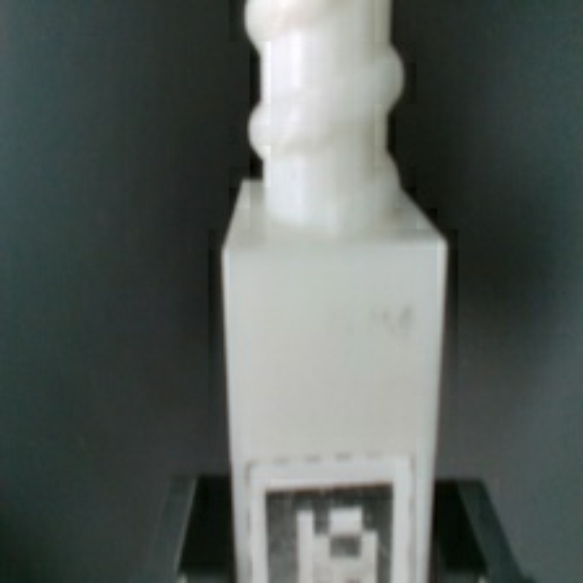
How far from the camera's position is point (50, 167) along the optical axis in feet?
0.295

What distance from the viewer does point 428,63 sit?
87 millimetres

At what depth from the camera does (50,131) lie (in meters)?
0.088

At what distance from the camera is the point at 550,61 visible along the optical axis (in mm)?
88

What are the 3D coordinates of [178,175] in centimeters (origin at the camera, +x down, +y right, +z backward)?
(-1.4, -2.6, -9.1)

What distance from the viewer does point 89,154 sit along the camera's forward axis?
0.090 metres

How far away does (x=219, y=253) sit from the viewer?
94 millimetres

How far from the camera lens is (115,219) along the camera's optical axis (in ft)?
0.303

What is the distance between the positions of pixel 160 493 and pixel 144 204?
43 millimetres

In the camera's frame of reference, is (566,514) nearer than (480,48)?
No

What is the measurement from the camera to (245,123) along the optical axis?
0.089 m

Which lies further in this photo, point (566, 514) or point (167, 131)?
point (566, 514)

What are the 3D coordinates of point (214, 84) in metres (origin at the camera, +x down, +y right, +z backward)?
(-0.024, -0.017, -0.087)

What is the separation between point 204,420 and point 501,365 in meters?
0.074

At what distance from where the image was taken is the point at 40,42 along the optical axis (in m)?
0.085

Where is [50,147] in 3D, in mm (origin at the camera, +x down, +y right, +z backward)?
(-17, -53, -89)

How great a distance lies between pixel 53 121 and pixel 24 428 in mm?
45

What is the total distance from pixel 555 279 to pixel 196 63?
3.41 inches

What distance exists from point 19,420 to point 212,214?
5.7cm
